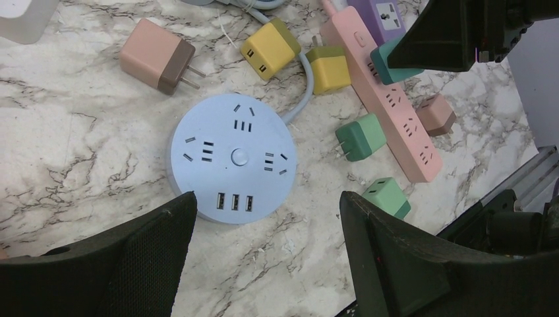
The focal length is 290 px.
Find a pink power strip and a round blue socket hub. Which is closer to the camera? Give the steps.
Pink power strip: at (344, 32), depth ~ 31.2 cm
Round blue socket hub: at (231, 161), depth ~ 23.0 cm
Compare the depths: 23.0 < 31.2
Answer: round blue socket hub
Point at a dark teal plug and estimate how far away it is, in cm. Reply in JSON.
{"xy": [393, 75], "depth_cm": 29.9}
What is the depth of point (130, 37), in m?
0.209
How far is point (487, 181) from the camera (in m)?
0.463
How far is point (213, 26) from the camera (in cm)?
26.9
